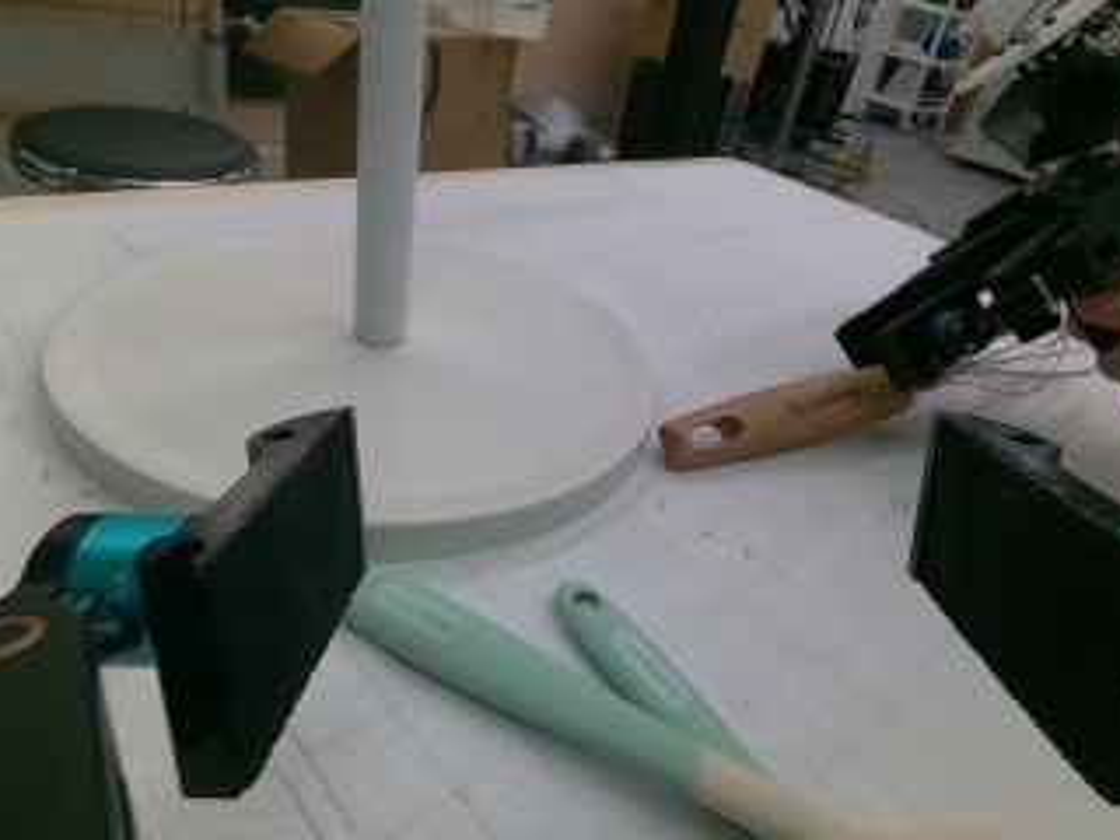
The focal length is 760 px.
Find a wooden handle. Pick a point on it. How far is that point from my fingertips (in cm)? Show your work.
Where the fingertips would meet: at (632, 469), depth ≈ 11.4 cm
Wooden handle: at (796, 414), depth ≈ 27.9 cm
Forward = object depth − fingertip depth = 27.9 − 11.4 = 16.5 cm
Right of the fingertips ≈ 7.4 cm
Down from the fingertips ≈ -0.9 cm
Straight-line distance = √(forward² + right² + down²) = √(16.5² + 7.4² + (-0.9)²) = 18.1 cm
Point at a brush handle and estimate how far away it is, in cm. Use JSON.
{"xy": [404, 614], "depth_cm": 17.8}
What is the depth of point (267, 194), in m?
0.410
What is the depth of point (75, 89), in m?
1.608
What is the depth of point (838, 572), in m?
0.233
